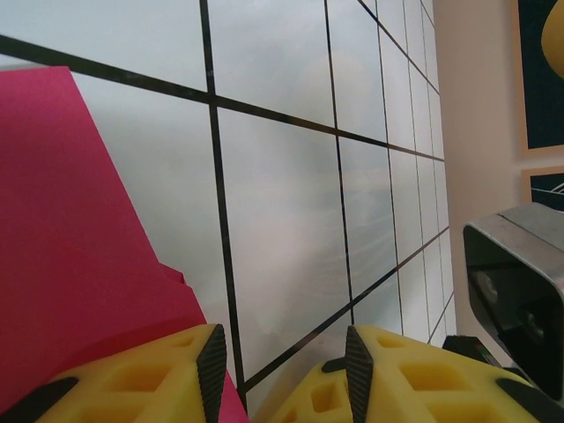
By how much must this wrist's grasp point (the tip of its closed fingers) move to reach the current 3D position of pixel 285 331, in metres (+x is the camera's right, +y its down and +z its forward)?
(0.001, 0.015, 0.052)

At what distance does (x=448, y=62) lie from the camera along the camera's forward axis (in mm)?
557

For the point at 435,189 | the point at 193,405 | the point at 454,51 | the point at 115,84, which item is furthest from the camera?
the point at 454,51

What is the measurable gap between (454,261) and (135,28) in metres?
0.596

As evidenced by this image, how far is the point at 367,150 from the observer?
0.242 m

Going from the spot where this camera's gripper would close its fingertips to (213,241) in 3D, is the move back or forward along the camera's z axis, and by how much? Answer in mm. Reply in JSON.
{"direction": "forward", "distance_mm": 20}

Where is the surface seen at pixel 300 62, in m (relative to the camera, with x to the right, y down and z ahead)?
(0.010, -0.074, 0.169)

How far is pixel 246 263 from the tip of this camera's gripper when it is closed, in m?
0.039

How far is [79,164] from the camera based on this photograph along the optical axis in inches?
3.10

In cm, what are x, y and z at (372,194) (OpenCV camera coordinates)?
(6.4, -1.4, 24.4)

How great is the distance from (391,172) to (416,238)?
9.5cm

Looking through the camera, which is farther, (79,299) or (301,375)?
(301,375)

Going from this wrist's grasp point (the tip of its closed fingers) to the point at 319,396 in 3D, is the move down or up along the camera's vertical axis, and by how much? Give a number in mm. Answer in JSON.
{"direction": "down", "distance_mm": 35}

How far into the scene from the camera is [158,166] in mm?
97

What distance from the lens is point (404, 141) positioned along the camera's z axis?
32.9 centimetres

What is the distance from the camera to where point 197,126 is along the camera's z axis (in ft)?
0.363

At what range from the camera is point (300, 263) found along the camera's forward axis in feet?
0.522

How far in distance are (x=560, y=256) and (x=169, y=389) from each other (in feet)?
0.312

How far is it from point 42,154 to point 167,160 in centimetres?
3.3

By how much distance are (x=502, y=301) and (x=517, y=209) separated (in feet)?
0.103

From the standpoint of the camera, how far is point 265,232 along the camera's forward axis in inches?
5.42

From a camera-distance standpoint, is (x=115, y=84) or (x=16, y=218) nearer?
(x=16, y=218)

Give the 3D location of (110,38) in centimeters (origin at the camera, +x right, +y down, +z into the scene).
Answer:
(-4.3, -4.4, 8.7)

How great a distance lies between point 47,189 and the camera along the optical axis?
7.3cm

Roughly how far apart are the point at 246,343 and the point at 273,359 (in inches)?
0.78

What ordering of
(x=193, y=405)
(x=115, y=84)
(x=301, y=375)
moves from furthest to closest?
(x=301, y=375) → (x=115, y=84) → (x=193, y=405)
